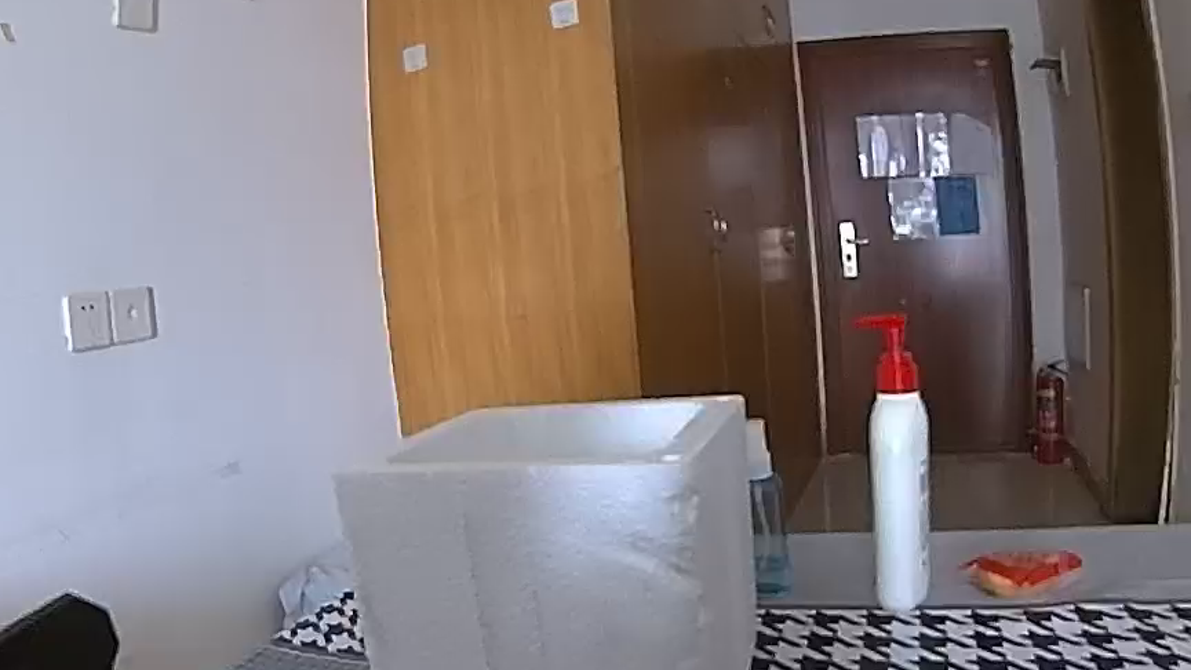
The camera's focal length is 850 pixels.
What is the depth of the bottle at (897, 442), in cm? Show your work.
True size ≈ 19.8 cm
Edge pixels: (888, 315), (909, 609)
Apparent size = √((909 − 888)² + (609 − 315)²) = 295 px
Distance from the camera = focal length × true size / apparent size = 850 × 19.8 / 295 = 57.1 cm
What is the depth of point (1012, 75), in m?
3.477
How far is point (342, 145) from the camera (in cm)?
160.1
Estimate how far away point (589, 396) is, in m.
1.699
